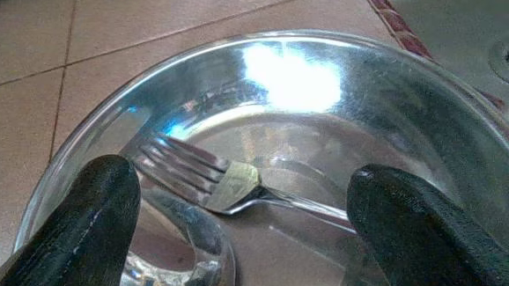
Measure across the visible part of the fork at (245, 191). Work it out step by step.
Actual size ≈ 2.1 cm
Edges: (239, 210), (254, 166)
Size in pixels = √((254 - 239)² + (210 - 166)²) = 46 px
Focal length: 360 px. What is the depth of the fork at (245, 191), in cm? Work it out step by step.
Depth = focal length · actual size / size in pixels = 360 · 2.1 / 46 = 16.4 cm
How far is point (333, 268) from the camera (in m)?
0.13
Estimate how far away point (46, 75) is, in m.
0.23
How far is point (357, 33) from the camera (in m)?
0.20
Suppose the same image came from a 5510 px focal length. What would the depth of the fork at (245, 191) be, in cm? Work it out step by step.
Depth = focal length · actual size / size in pixels = 5510 · 2.1 / 46 = 251.5 cm
